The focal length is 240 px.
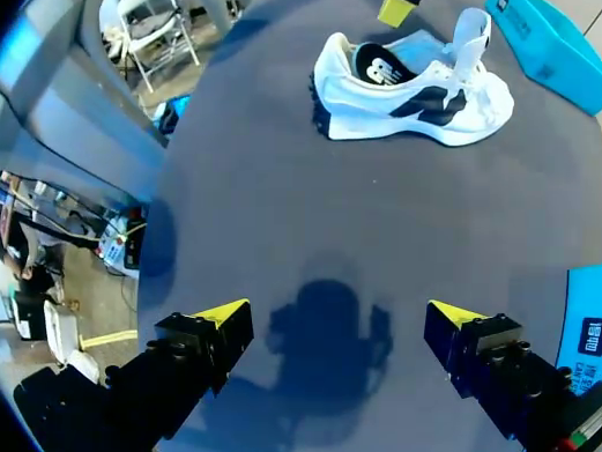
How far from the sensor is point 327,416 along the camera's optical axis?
0.224 m

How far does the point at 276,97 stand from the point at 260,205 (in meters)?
0.161

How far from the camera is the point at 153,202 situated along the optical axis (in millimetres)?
311

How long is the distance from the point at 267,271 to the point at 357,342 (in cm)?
12.7

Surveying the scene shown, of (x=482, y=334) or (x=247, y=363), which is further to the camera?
(x=247, y=363)

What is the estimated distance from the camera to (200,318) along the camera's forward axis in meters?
0.082

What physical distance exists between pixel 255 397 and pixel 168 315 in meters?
0.152

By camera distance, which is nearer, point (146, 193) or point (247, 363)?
point (247, 363)

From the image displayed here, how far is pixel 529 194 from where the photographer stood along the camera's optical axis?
232mm

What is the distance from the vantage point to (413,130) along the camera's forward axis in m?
0.266

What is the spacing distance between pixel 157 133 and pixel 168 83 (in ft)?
4.185

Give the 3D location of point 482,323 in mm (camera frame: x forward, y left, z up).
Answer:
(64, -63, -36)

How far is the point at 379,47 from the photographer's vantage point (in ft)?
0.666

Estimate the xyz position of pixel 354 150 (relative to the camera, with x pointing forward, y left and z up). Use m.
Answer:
(0.282, -0.063, 0.092)

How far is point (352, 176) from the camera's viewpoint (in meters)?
0.275

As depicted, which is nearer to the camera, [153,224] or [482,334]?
[482,334]

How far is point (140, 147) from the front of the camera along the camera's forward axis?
540mm
